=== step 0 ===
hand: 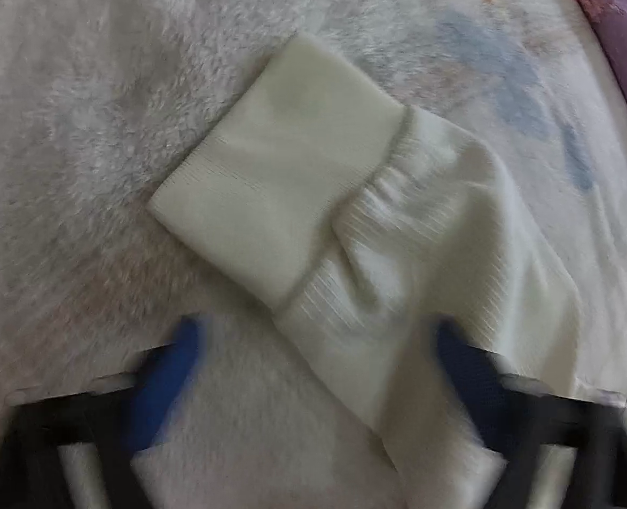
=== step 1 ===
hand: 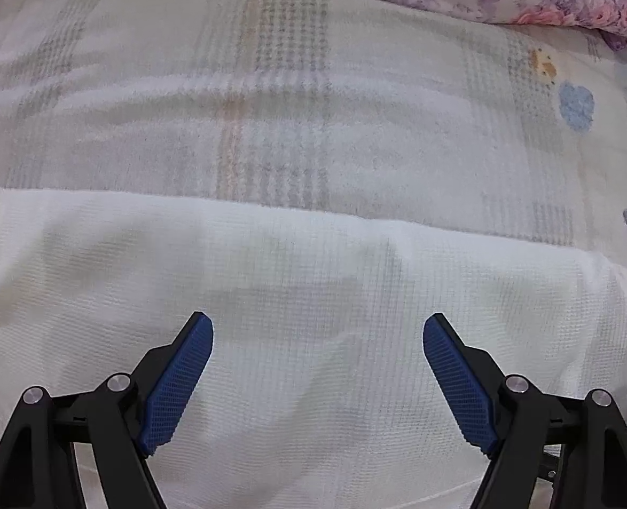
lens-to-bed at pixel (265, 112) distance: 8.1 inches.
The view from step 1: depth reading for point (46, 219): 6.9 inches.
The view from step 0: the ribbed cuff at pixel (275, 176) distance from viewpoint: 4.8 inches.
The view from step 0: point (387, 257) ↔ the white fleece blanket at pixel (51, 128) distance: 6.1 inches.
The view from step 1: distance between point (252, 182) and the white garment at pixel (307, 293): 3.1 inches.
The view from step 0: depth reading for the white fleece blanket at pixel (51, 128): 4.0 inches.
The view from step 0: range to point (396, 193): 5.1 inches.
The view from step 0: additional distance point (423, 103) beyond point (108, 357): 1.5 inches.
